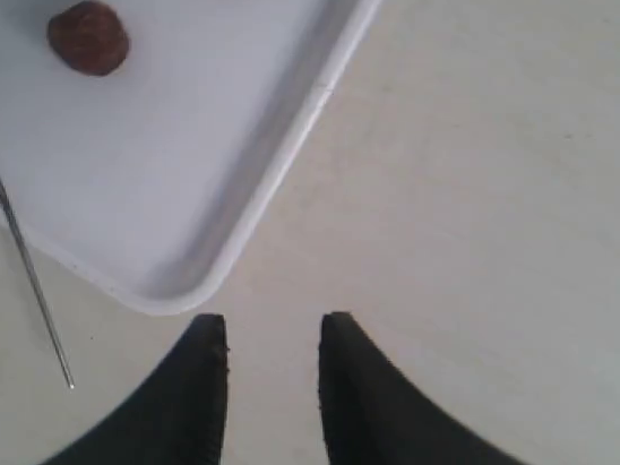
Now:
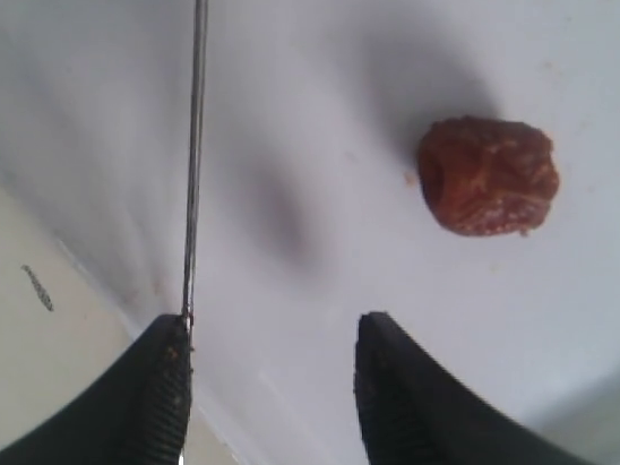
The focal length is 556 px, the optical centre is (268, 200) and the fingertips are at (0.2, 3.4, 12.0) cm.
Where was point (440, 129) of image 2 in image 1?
[53, 21]
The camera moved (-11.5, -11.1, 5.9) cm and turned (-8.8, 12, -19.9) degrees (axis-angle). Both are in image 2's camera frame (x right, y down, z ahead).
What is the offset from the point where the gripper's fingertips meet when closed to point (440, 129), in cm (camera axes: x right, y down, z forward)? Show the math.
In image 1: (53, 21)
Lens distortion: small
Corrected for the turn = (53, 21) rotated by (8.8, -12, 19.9) degrees = (-8, -201)
Parallax in x = -8 - 440 = -448 px
Pixels from centre = -8 - 268 = -276 px
Depth = (focal length · move right - pixels from centre · move ahead) / parallax = (556 · (-11.5) - (-276) · 5.9) / (-448) = (-6394 - (-1628.4)) / (-448) = -4765.6 / (-448) = 10.6 cm
Right of the camera = (x - centre x) · depth / focal length = (440 - 268) · 10.6 / 556 = 3.3 cm
Down from the camera = (y - centre y) · depth / focal length = (129 - 200) · 10.6 / 556 = -1.4 cm
From the fingertips = (right, down, depth) - fingertips = (3.3, -1.4, 10.6) - (0.2, 3.4, 12.0) = (3.1, -4.8, -1.4) cm
Between the fingers? no
